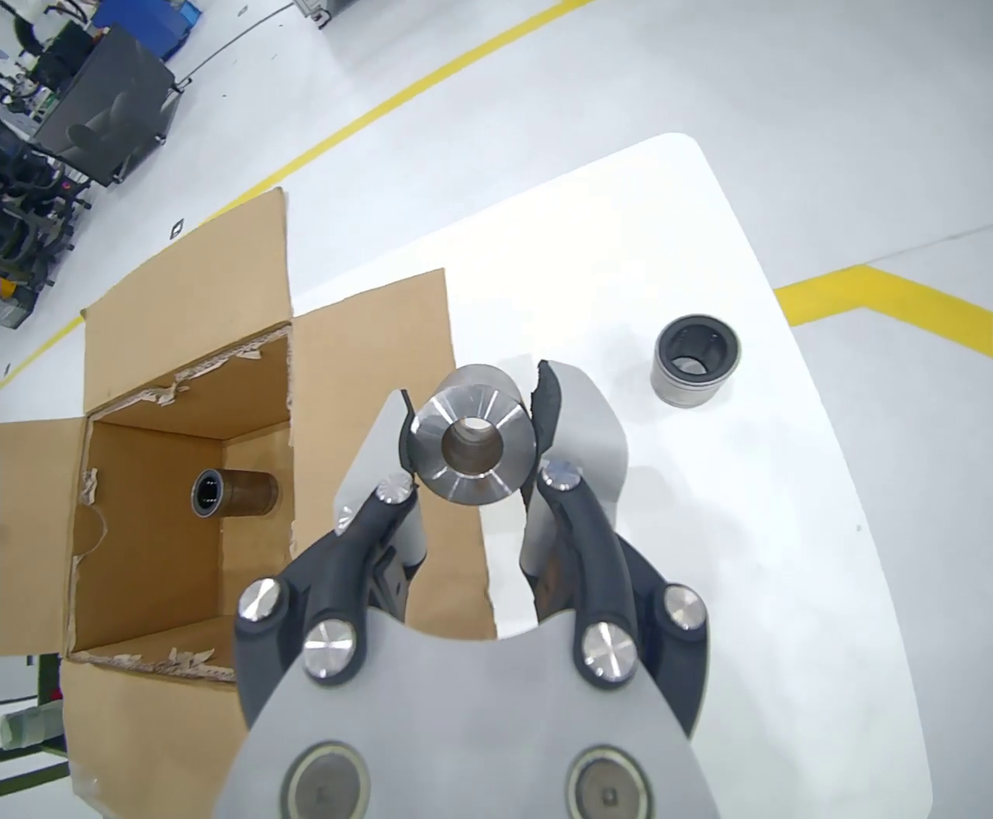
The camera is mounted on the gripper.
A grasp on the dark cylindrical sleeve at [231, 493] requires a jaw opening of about 5 cm.
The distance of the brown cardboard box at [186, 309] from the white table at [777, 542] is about 50 cm.
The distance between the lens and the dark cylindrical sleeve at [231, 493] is 38 cm.
